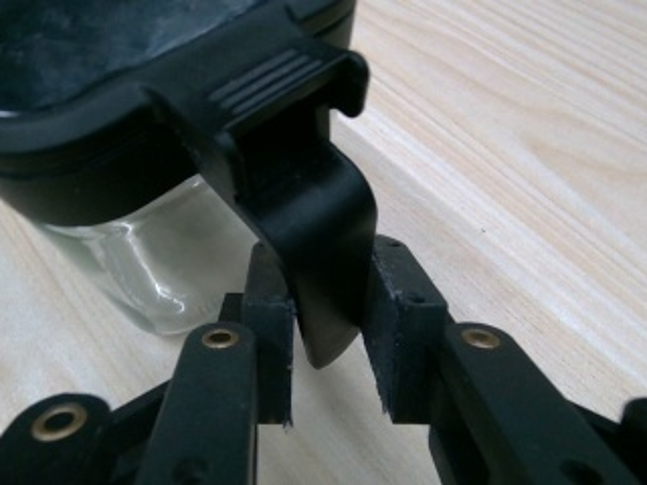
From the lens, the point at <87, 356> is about 12.4 centimetres away.
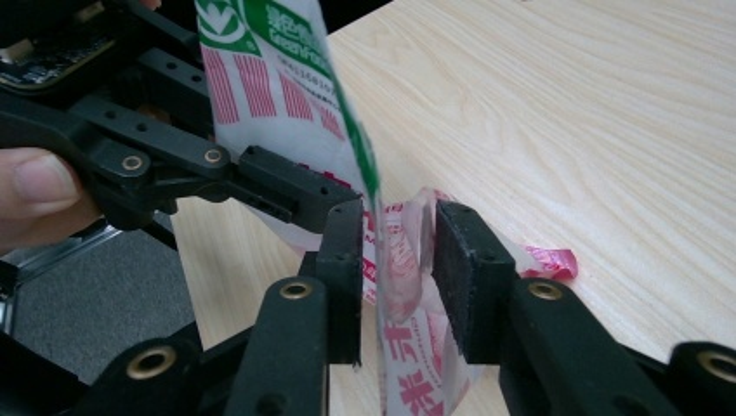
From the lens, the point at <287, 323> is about 6.1 centimetres away.
